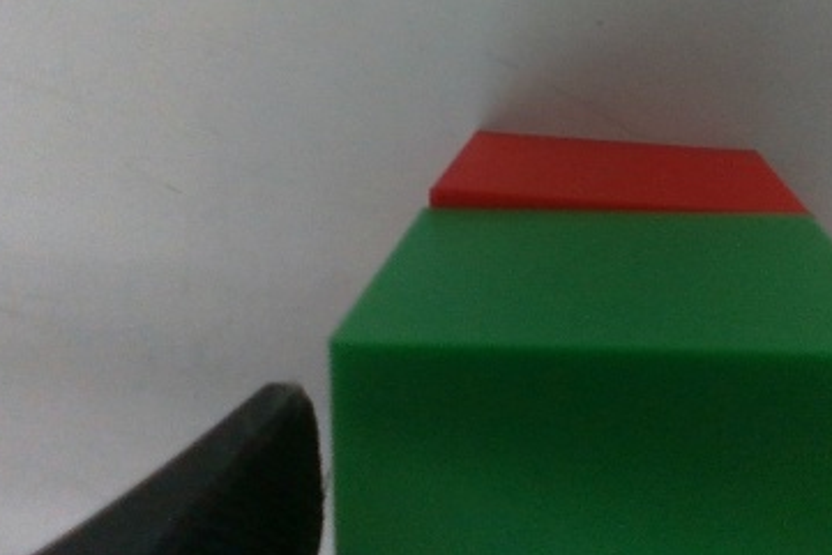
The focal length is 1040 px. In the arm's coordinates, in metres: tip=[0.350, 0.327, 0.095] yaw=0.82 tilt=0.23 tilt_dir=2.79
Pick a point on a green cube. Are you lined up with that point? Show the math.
Green cube: pixel (623, 394)
Where the gripper would land: (614, 462)
Gap right in the image: about 0.001 m
Gap up in the image: about 0.013 m
Image right, in the arm's axes = (cos(yaw), sin(yaw)) = (cos(0.82), sin(0.82)) = (0.682, 0.731)
Image up, in the arm's axes = (-sin(yaw), cos(yaw)) = (-0.731, 0.682)
Move = gap right * image right + gap up * image up = 0.001 * (0.682, 0.731) + 0.013 * (-0.731, 0.682) = (-0.009, 0.010) m
New position = tip + move = (0.350, 0.327) + (-0.009, 0.010) = (0.341, 0.337) m
Distance to move = sqrt((-0.009)^2 + 0.010^2) = 0.013 m
Lined up (within 0.02 m)? 0.013 < 0.02, so yes
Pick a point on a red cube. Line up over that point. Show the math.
Red cube: pixel (614, 173)
Where the gripper would land: (614, 462)
Gap right in the image: about -0.003 m
Gap up in the image: about 0.026 m
Image right, in the arm's axes = (cos(yaw), sin(yaw)) = (cos(0.82), sin(0.82)) = (0.682, 0.731)
Image up, in the arm's axes = (-sin(yaw), cos(yaw)) = (-0.731, 0.682)
Move = gap right * image right + gap up * image up = -0.003 * (0.682, 0.731) + 0.026 * (-0.731, 0.682) = (-0.021, 0.016) m
New position = tip + move = (0.350, 0.327) + (-0.021, 0.016) = (0.329, 0.343) m
Distance to move = sqrt((-0.021)^2 + 0.016^2) = 0.026 m
Lined up before the move (within 0.02 m)? 0.026 >= 0.02, so no
